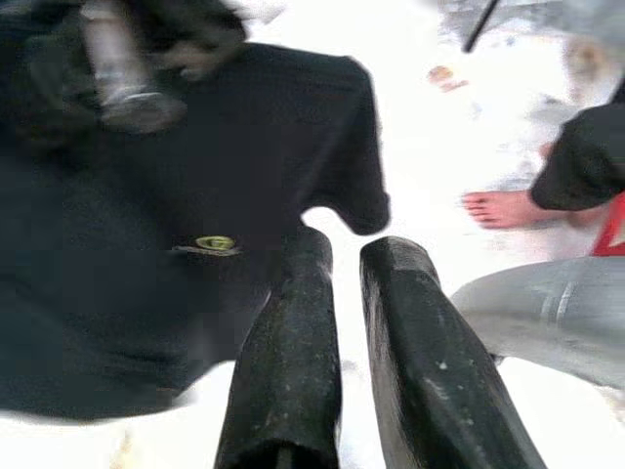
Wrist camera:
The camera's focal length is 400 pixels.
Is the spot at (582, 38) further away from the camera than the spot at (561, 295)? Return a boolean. True
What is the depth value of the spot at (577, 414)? 0.752 meters.
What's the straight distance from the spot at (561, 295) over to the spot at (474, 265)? 0.582 meters.
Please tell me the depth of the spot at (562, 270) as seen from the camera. 0.313 meters.
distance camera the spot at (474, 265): 0.859 meters.
